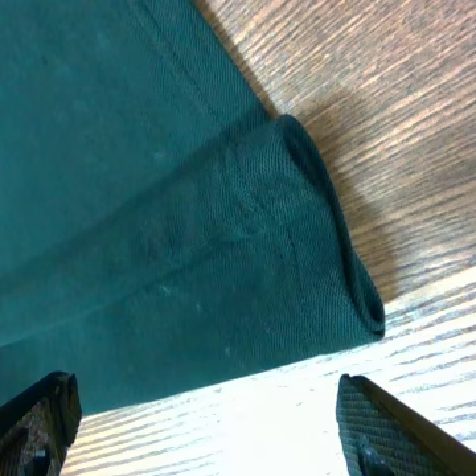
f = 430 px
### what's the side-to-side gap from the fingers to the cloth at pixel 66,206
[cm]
Maybe 6.3 centimetres left.

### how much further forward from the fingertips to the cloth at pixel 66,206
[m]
0.107 metres along the approach axis.

